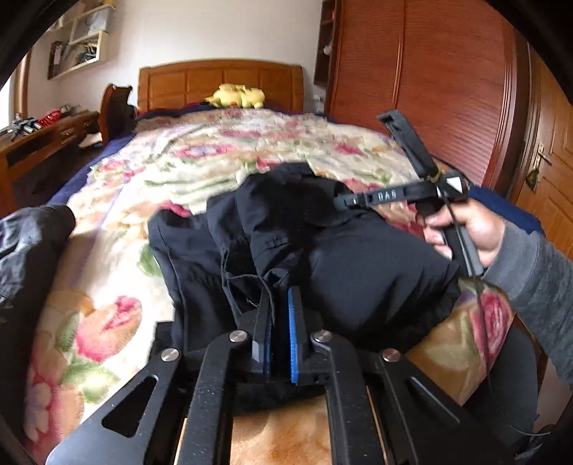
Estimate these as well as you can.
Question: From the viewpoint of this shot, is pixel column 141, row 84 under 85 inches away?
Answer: Yes

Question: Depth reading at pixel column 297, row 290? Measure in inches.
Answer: About 4.6 inches

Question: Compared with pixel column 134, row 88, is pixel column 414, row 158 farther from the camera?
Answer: No

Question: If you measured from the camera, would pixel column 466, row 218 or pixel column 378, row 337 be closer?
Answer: Pixel column 378, row 337

